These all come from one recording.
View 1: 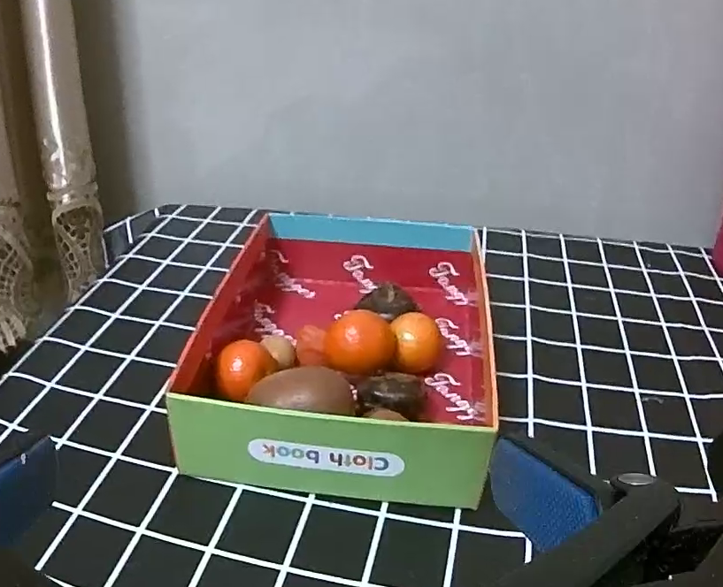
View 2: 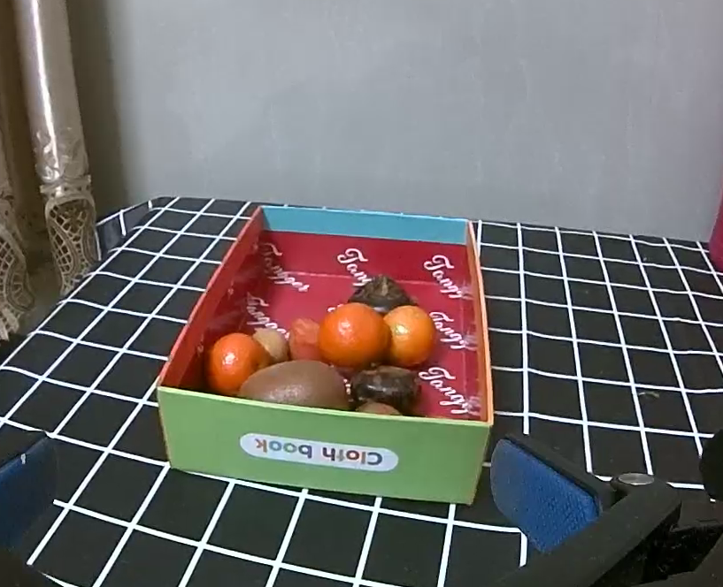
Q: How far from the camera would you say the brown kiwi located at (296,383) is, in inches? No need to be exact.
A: 14 inches from the camera.
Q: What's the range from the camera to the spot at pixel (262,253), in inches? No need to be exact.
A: The camera is 21 inches from the spot at pixel (262,253).
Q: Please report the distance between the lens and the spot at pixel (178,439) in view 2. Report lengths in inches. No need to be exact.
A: It's 13 inches away.
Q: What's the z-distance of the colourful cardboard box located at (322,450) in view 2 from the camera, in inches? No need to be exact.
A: The colourful cardboard box located at (322,450) in view 2 sits about 13 inches away.
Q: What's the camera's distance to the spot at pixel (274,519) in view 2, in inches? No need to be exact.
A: I'd estimate 13 inches.
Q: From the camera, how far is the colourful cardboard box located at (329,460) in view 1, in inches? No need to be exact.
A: Estimated at 13 inches.
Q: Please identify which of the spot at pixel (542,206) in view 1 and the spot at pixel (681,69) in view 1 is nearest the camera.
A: That would be the spot at pixel (681,69) in view 1.
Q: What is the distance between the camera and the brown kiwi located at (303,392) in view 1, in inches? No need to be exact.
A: It's about 14 inches away.
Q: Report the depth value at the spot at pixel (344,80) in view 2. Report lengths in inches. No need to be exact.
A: That's 26 inches.
